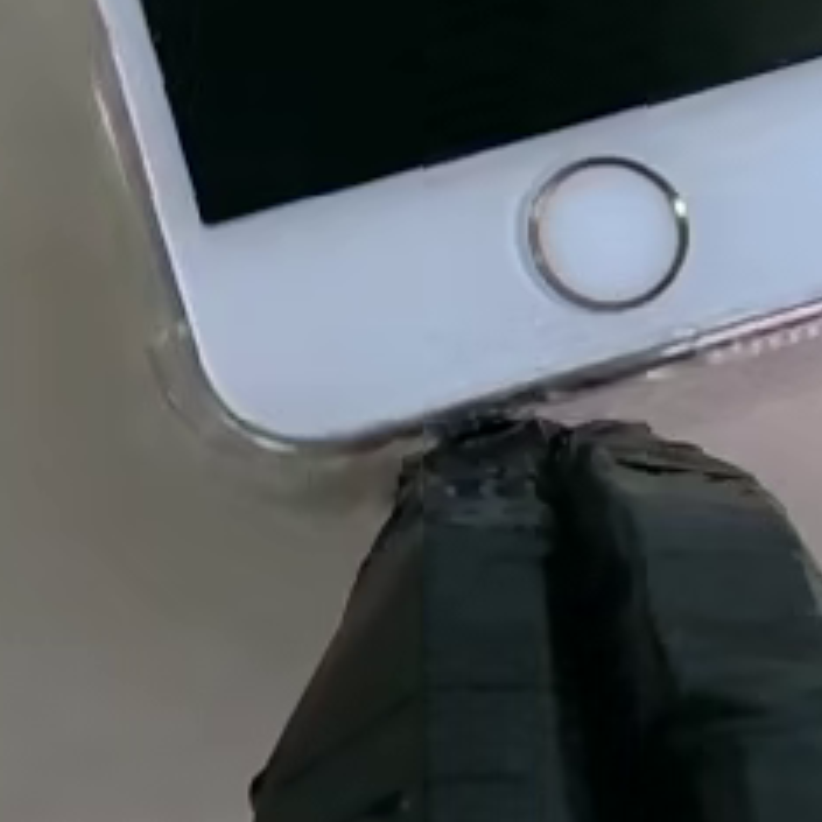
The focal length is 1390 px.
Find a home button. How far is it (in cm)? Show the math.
Pixel: (610, 232)
Edge pixels: (529, 234), (683, 234)
Size in pixels = 683 − 529 = 154 px
Actual size ≈ 1.1 cm
Depth = focal length × actual size / size in pixels = 1390 × 1.1 / 154 = 9.9 cm
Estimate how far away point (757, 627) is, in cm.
6.6
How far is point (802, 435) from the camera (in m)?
0.108
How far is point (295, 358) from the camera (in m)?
0.095
